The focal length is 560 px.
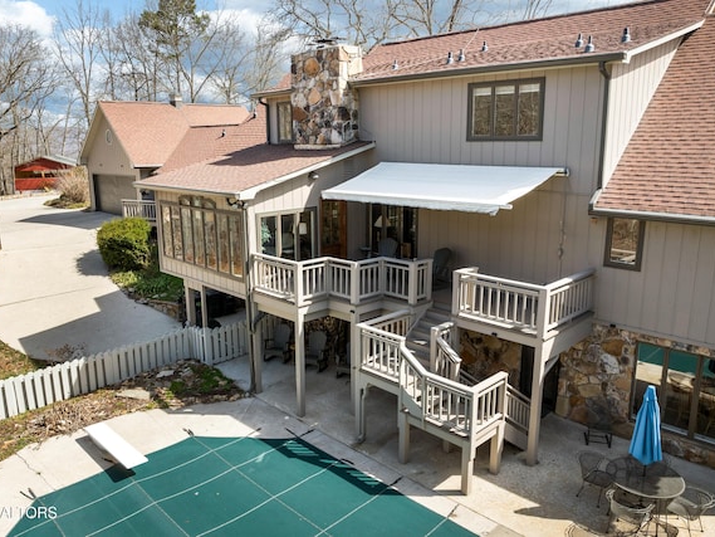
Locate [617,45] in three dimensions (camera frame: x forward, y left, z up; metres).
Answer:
(11.27, -5.16, 4.41)

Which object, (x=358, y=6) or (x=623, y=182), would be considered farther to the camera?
(x=358, y=6)

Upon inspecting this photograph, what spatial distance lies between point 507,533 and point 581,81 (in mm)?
8543

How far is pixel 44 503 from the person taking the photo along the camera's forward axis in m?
9.87

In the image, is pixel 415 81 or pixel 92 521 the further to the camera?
pixel 415 81

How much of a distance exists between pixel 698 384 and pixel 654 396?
2877 mm

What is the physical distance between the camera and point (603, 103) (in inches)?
434

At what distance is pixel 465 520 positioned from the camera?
30.6 feet

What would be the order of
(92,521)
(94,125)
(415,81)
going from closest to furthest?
(92,521)
(415,81)
(94,125)

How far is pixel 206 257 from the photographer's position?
50.7ft

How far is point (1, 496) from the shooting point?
398 inches

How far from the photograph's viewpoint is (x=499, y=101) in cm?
1256

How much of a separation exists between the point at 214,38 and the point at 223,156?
35531 millimetres

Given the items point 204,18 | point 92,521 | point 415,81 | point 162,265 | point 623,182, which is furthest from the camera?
point 204,18

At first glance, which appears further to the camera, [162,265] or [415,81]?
[162,265]

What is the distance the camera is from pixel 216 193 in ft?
43.5

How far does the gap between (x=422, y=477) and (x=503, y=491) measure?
4.79 ft

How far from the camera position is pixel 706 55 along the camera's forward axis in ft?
41.6

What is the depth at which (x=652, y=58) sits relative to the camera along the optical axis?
39.8ft

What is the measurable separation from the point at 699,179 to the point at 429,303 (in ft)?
19.0

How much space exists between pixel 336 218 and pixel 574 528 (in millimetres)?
9247

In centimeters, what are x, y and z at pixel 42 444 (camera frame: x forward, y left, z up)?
(1180, 668, -373)

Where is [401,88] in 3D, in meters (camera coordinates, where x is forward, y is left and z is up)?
(14.37, -1.12, 4.58)
